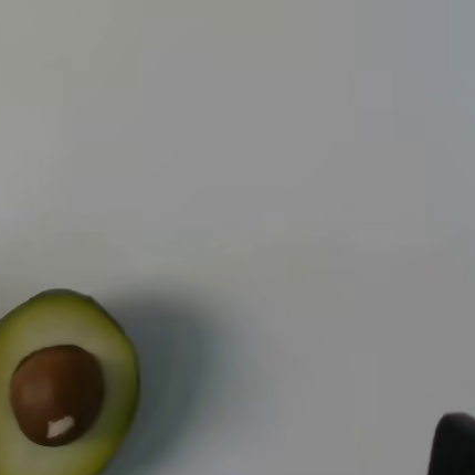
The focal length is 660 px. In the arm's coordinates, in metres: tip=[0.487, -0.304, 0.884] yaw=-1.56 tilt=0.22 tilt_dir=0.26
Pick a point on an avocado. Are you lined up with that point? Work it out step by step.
Avocado: pixel (50, 392)
Spot straight below the gripper: (172, 273)
Gap right in the image ≈ -0.043 m
Gap up in the image ≈ -0.034 m
Image right, in the arm's axes = (cos(yaw), sin(yaw)) = (cos(-1.56), sin(-1.56)) = (0.011, -1.000)
Image up, in the arm's axes = (-sin(yaw), cos(yaw)) = (1.000, 0.011)
Move = gap right × image right + gap up × image up = -0.043 × (0.011, -1.000) + (-0.034) × (1.000, 0.011) = (-0.034, 0.043) m
Goal = tip + move = (0.487, -0.304) + (-0.034, 0.043) = (0.453, -0.261) m
Length of the move = √((-0.034)² + 0.043²) = 0.055 m
Lined up (within 0.02 m)? 0.055 ≥ 0.02, so no
